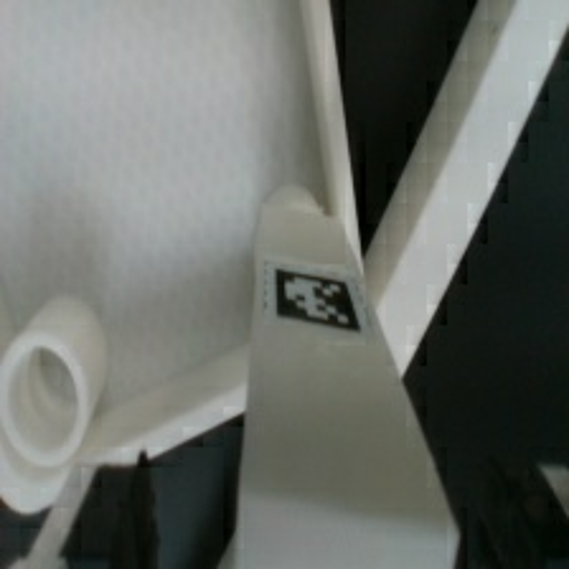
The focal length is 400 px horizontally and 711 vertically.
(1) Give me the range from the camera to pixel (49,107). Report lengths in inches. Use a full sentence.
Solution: The z-distance from the camera to pixel (49,107) is 6.5 inches.
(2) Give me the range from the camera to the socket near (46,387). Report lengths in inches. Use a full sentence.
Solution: The z-distance from the camera to the socket near (46,387) is 7.3 inches.
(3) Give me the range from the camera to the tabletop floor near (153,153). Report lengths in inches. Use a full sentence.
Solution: The z-distance from the camera to the tabletop floor near (153,153) is 6.8 inches.
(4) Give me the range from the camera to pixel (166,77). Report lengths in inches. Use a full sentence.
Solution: The z-distance from the camera to pixel (166,77) is 6.6 inches.
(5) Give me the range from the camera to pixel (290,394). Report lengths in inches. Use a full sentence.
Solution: The z-distance from the camera to pixel (290,394) is 2.8 inches.
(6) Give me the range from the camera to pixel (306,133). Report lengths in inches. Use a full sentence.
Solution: The z-distance from the camera to pixel (306,133) is 6.9 inches.
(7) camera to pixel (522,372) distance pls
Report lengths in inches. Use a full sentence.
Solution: In camera coordinates, pixel (522,372) has a depth of 8.3 inches.
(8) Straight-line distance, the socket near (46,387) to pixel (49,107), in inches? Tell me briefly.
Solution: Straight-line distance, the socket near (46,387) to pixel (49,107): 2.8 inches.
